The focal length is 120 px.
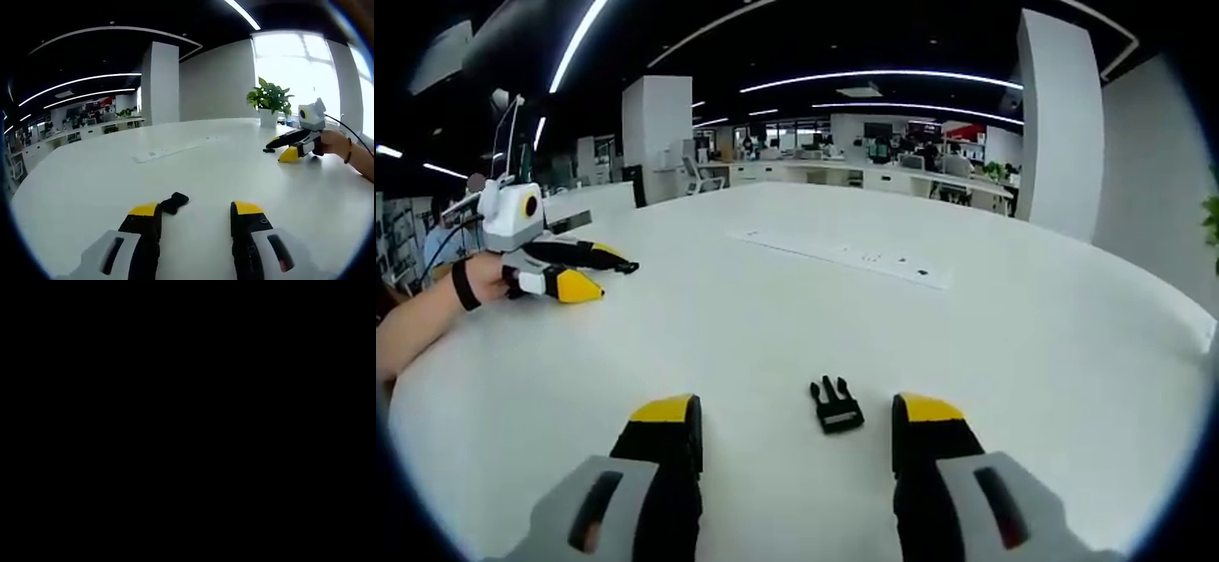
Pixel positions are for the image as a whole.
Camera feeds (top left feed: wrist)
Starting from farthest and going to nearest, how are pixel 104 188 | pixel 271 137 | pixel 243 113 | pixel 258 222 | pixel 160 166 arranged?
pixel 243 113 > pixel 271 137 > pixel 160 166 > pixel 104 188 > pixel 258 222

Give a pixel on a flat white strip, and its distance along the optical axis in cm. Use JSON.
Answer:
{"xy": [175, 149], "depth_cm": 29.4}

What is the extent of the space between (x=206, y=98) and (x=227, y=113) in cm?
69.2

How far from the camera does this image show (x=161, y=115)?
2795mm

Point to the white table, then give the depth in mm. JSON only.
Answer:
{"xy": [193, 169], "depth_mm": 199}

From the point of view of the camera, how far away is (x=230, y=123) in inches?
28.92

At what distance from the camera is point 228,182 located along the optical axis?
0.163 m

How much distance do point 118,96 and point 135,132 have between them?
5.043 metres

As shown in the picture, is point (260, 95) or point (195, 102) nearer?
point (260, 95)

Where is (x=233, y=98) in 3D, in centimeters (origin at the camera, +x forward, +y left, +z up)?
(229.4, -84.7, 94.7)

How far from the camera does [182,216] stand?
0.349 feet

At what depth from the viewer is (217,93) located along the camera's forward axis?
2557 millimetres

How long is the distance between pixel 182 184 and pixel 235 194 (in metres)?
0.070

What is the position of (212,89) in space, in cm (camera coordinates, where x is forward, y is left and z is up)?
(261.9, -47.3, 130.3)

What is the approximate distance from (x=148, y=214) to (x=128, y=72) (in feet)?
16.657

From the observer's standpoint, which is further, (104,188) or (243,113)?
(243,113)

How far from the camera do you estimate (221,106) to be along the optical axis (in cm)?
256.8

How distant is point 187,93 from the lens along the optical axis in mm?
3277

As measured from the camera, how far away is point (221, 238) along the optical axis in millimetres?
80
